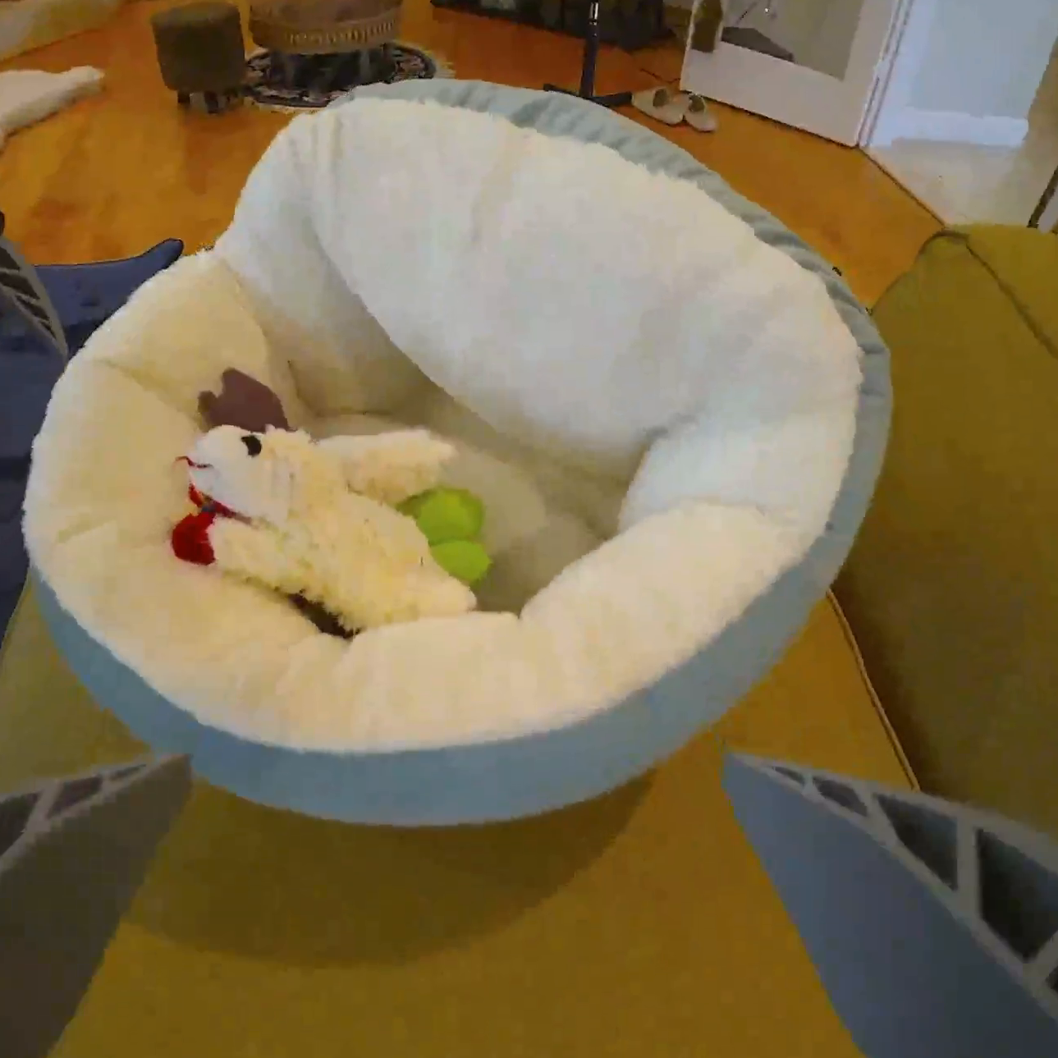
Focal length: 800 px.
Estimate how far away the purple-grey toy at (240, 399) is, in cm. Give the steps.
Actual span: about 5.7 cm
Opposite edges: (199, 395), (282, 403)
Span in pixels = sqrt((282 - 199)^2 + (403 - 395)^2) = 83 px
Depth = focal length * actual span / span in pixels = 800 * 5.7 / 83 = 54.9 cm
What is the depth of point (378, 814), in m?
0.361
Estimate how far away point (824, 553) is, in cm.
36.3
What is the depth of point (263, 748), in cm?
33.6
